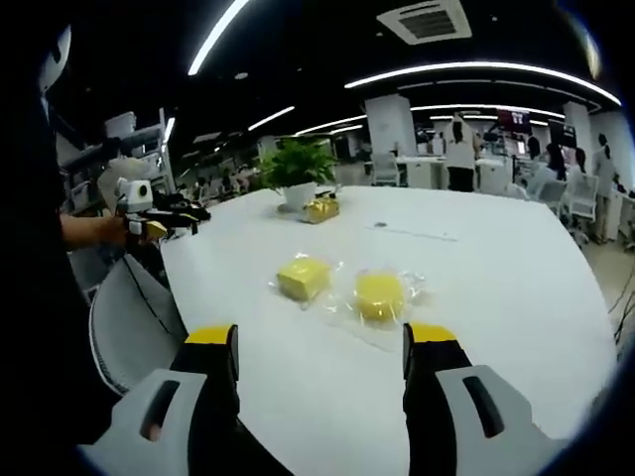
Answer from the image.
The estimated depth of the spot at 253,214 from the camera is one hundred ten centimetres.
The estimated depth of the spot at 224,225 from the camera is one hundred one centimetres.
The estimated depth of the spot at 493,303 from the camera is twenty-four centimetres.
The estimated depth of the spot at 309,176 from the camera is eighty-eight centimetres.
The estimated depth of the spot at 214,184 from the camera is four hundred seventy-five centimetres.
The estimated depth of the spot at 398,107 from the camera is four hundred forty centimetres.
Seen from the camera, the spot at 142,200 lies at a depth of thirty centimetres.
The distance of the spot at 309,176 from the spot at 493,303 is about eighty centimetres.
